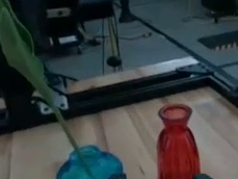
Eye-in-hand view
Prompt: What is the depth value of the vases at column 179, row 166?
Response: 37.7cm

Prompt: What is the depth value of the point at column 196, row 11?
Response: 476.1cm

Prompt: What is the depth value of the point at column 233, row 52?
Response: 317.7cm

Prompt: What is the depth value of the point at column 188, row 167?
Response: 37.6cm

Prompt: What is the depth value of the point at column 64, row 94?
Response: 65.9cm

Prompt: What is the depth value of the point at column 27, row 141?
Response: 57.4cm

